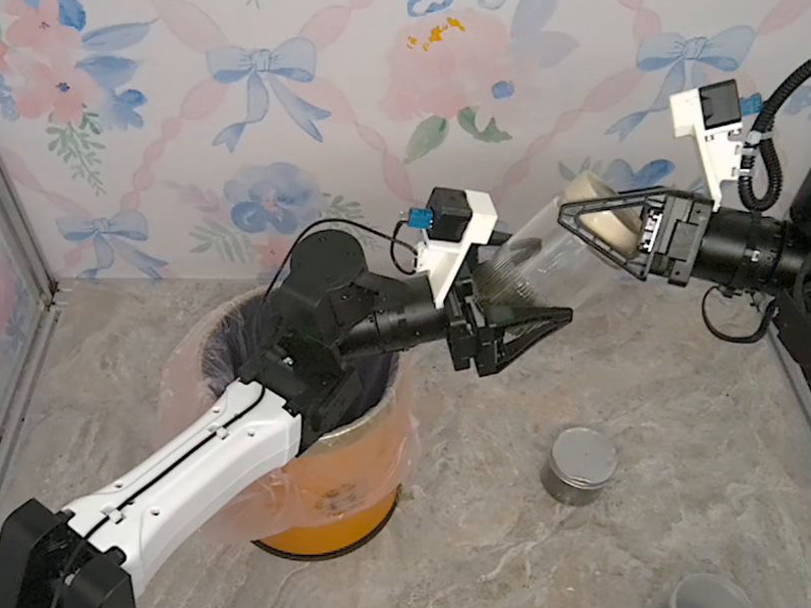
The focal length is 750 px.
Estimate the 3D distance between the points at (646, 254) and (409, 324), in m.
0.189
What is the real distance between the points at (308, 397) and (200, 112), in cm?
60.9
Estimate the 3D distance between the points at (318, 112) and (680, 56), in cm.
48.2
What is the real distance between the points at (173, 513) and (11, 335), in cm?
82.2
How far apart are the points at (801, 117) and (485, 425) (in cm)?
60.5
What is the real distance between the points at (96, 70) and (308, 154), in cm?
29.9
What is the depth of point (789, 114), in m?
1.031
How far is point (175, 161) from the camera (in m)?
1.090
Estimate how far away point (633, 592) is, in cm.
91.1
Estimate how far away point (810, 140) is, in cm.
104.8
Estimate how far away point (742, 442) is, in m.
1.049
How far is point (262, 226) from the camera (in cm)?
118.4
